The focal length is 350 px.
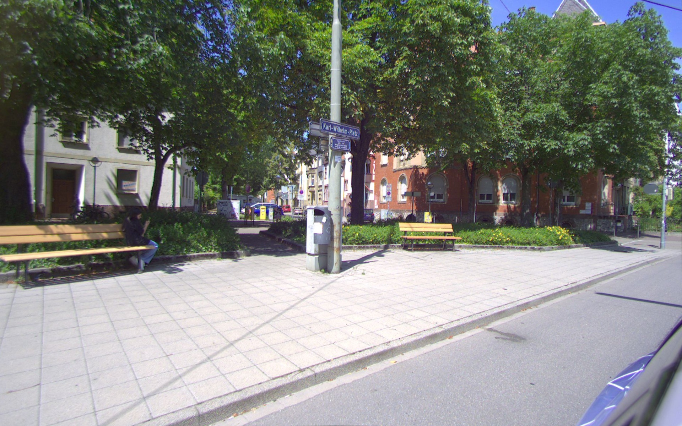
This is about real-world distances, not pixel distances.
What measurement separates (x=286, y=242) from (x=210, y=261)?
4.41 meters

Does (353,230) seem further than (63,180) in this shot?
No

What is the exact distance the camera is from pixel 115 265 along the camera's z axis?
21.4ft

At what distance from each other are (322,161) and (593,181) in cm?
4158

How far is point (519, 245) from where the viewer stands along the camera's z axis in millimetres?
12640

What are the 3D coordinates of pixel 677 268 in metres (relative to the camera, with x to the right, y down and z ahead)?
(10.14, 1.70, 10.48)

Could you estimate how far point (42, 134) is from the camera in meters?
21.2

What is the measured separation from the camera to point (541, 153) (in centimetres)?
1555

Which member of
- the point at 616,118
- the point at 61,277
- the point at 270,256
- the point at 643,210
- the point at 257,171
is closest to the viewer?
the point at 61,277

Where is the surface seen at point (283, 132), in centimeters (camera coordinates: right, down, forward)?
(-172, -243, 1160)

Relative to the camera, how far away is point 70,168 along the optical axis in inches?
891

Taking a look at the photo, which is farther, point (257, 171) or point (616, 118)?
point (257, 171)

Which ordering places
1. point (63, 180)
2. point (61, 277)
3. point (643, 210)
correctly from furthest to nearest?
point (643, 210) → point (63, 180) → point (61, 277)

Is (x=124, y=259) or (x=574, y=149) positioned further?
(x=574, y=149)

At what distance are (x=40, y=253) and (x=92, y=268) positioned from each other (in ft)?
3.50

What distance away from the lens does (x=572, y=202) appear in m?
30.2

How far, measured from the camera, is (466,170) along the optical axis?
28962 mm

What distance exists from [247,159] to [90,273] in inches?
1632

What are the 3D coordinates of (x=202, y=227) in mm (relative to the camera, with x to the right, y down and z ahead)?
(-3433, 463, 9054)

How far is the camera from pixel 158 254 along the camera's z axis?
24.0ft

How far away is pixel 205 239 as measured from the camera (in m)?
8.54

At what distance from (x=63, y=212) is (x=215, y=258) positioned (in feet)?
68.3

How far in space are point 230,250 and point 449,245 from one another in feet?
24.2
